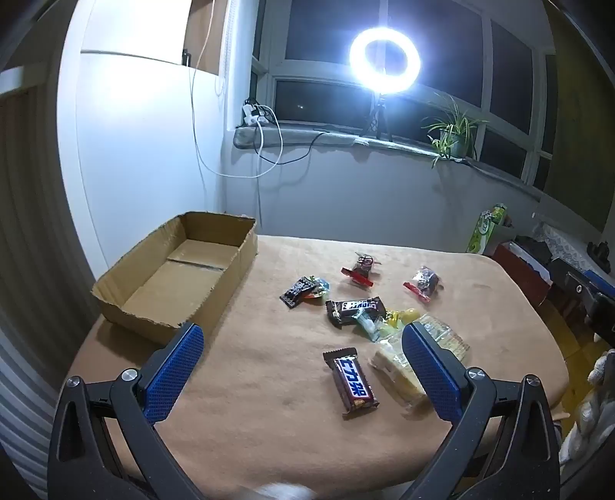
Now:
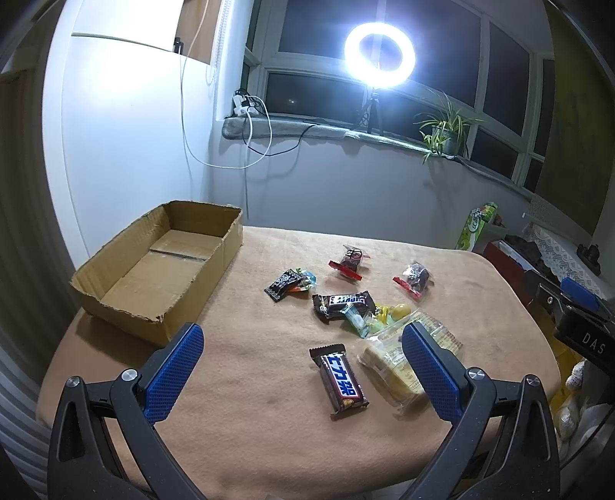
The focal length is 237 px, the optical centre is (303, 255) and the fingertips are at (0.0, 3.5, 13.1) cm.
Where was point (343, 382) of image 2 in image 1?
[355, 384]
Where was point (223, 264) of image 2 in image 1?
[240, 272]
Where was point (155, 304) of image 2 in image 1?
[175, 312]
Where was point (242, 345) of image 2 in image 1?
[259, 350]
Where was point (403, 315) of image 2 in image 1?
[412, 319]
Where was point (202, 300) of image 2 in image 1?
[220, 308]
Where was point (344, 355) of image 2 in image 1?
[356, 358]
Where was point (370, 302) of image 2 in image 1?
[381, 307]
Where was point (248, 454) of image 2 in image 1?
[266, 452]
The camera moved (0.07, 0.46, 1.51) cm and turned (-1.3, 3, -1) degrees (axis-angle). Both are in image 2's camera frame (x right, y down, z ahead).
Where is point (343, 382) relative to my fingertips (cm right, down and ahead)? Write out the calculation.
Match in image 1: (355, 384)
Lens distortion: too large to triangulate
Depth by eye ≈ 19.9 cm
Right of the camera ≈ 3.8 cm
Down from the camera ≈ 12.0 cm
Offset = (right, down, depth) - fingertips = (3.8, 12.0, 19.9) - (0.0, 3.5, 13.1) = (3.8, 8.5, 6.8) cm
Between the fingers? no
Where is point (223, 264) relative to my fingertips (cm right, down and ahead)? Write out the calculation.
Match in image 1: (240, 272)
Lens distortion: small
Without the rotation = (240, 272) rotated by (1.3, -3, 1) degrees = (226, 266)
Disparity in x = 226 - 223 = 3 px, too small to triangulate
Depth by eye ≈ 32.5 cm
Right of the camera ≈ -11.3 cm
Down from the camera ≈ 1.2 cm
Offset = (right, down, depth) - fingertips = (-11.3, 1.2, 32.5) - (0.0, 3.5, 13.1) = (-11.3, -2.3, 19.4) cm
Between the fingers? no
